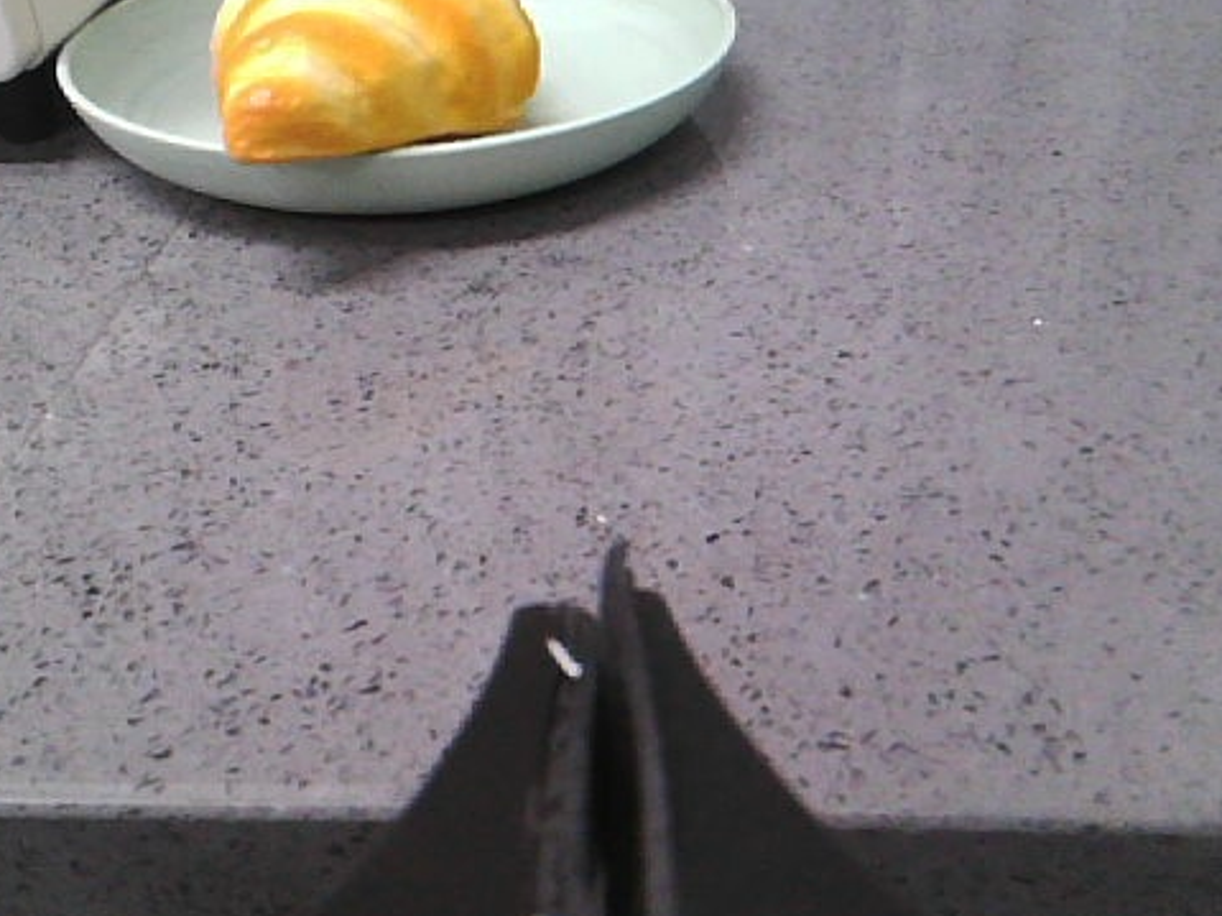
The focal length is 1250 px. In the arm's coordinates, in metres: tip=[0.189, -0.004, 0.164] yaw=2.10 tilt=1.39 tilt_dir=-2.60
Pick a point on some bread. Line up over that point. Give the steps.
Bread: pixel (381, 36)
Spot straight below the gripper: below the image
Gap right in the image ~ -0.046 m
Gap up in the image ~ 0.196 m
Image right, in the arm's axes = (cos(yaw), sin(yaw)) = (cos(2.10), sin(2.10)) = (-0.505, 0.863)
Image up, in the arm's axes = (-sin(yaw), cos(yaw)) = (-0.863, -0.505)
Move = gap right * image right + gap up * image up = -0.046 * (-0.505, 0.863) + 0.196 * (-0.863, -0.505) = (-0.146, -0.139) m
Target = tip + move = (0.189, -0.004) + (-0.146, -0.139) = (0.043, -0.143) m
Distance to move = sqrt((-0.146)**2 + (-0.139)**2) = 0.202 m
Lined up to begin with (within 0.02 m)? 0.202 >= 0.02, so no
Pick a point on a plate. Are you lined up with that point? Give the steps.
Plate: pixel (636, 31)
Spot straight below the gripper: below the image
Gap right in the image ~ 0.015 m
Gap up in the image ~ 0.324 m
Image right, in the arm's axes = (cos(yaw), sin(yaw)) = (cos(2.10), sin(2.10)) = (-0.505, 0.863)
Image up, in the arm's axes = (-sin(yaw), cos(yaw)) = (-0.863, -0.505)
Move = gap right * image right + gap up * image up = 0.015 * (-0.505, 0.863) + 0.324 * (-0.863, -0.505) = (-0.287, -0.151) m
Target = tip + move = (0.189, -0.004) + (-0.287, -0.151) = (-0.098, -0.155) m
Distance to move = sqrt((-0.287)**2 + (-0.151)**2) = 0.324 m
Lined up (within 0.02 m)? 0.324 >= 0.02, so no
